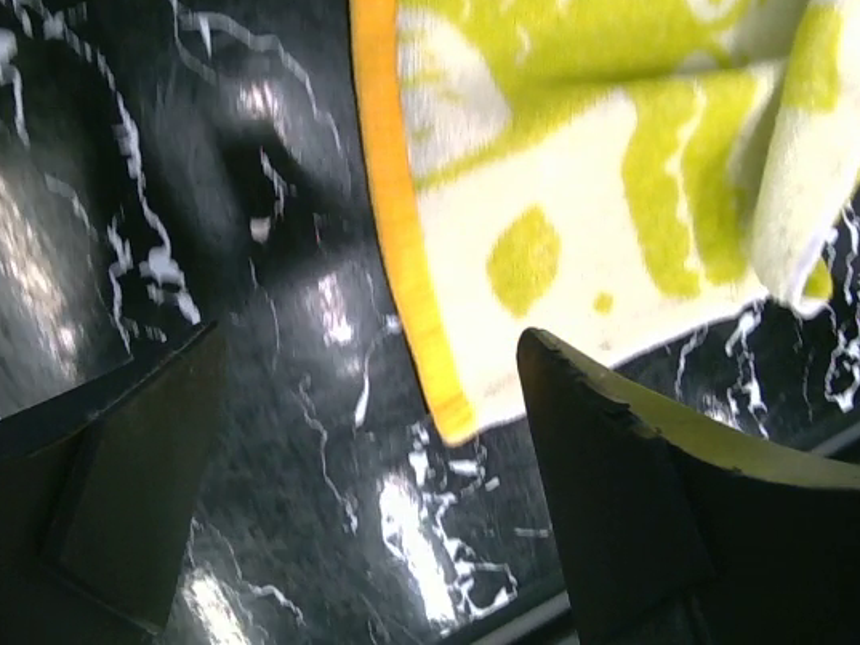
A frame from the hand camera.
<question>Left of the end effector or right of it, where's the towel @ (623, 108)?</question>
<answer>right</answer>
<question>Tell me the distance from the camera to the towel. No need to be exact.</question>
<answer>8 inches</answer>
